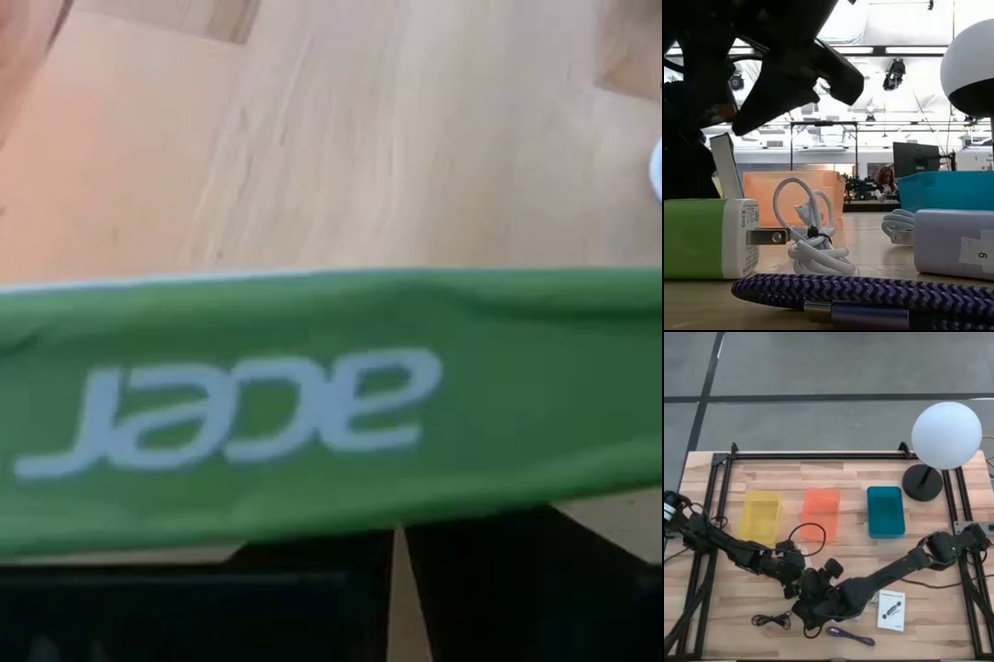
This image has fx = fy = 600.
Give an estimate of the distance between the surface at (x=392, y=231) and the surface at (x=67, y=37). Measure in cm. 9.2 cm
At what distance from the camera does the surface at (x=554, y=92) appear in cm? 15.1 cm
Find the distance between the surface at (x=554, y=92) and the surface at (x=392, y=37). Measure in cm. 4.4 cm
